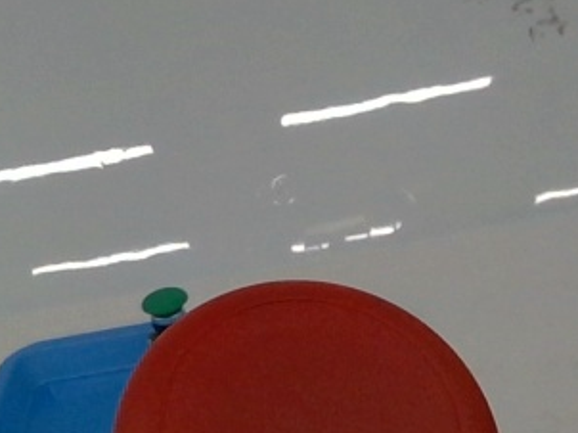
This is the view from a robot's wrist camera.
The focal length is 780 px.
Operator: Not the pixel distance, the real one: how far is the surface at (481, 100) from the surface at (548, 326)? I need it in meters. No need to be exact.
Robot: 0.29 m
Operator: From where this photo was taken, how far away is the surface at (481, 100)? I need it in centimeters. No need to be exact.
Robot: 84 cm
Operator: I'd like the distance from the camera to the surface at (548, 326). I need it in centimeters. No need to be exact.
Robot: 65 cm
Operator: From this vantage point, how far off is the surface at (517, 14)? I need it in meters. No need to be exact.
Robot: 0.85 m
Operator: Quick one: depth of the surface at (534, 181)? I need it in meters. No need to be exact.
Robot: 0.84 m
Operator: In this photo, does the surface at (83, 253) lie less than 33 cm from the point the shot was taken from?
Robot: nope
